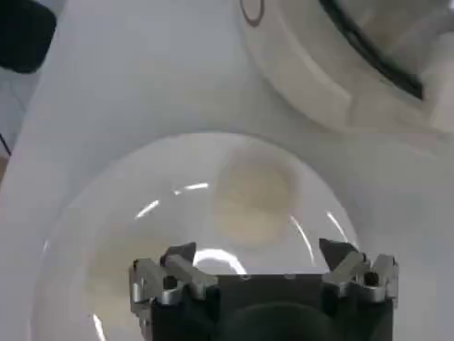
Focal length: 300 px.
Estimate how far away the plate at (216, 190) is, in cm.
26.6
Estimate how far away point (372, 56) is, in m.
0.182
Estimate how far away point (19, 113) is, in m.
0.707
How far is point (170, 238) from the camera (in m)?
0.288
